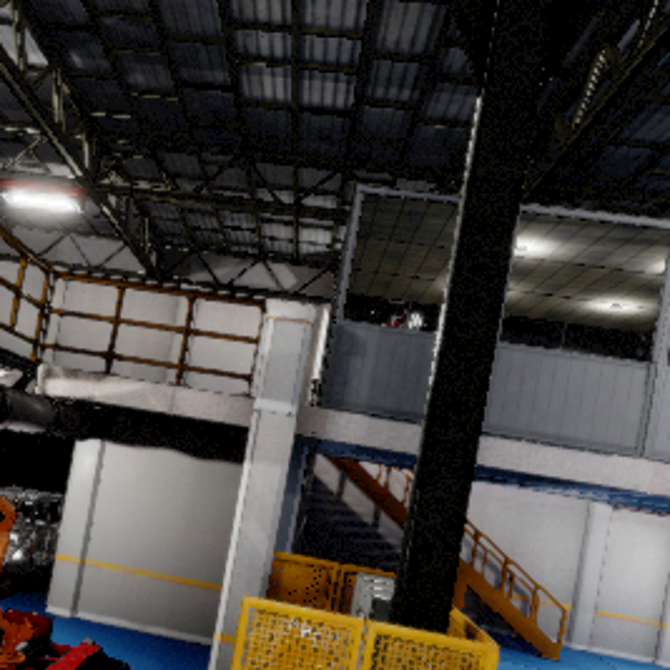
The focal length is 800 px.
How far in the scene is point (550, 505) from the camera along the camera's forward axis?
22.4 meters

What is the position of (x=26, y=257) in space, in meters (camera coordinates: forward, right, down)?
(9.83, -3.94, -0.97)

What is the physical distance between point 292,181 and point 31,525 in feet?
28.9

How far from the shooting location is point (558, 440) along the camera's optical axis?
427 inches

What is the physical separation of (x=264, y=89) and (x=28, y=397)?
6726 mm

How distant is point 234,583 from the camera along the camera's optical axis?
9.95m

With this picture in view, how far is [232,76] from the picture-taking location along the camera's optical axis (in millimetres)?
12896

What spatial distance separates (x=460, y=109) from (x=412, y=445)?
18.3ft

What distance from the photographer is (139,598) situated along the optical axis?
535 inches

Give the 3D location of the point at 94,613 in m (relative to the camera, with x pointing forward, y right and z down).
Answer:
(13.48, -4.36, 5.06)

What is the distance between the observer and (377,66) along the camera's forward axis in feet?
40.7

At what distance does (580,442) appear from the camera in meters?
10.9

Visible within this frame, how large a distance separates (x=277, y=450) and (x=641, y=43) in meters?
5.89

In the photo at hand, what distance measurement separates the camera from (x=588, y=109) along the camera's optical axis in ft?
38.1

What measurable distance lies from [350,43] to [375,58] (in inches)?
16.6

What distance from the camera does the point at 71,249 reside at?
23.0 metres

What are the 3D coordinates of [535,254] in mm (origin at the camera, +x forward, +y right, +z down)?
(13135, 2816, -1070)
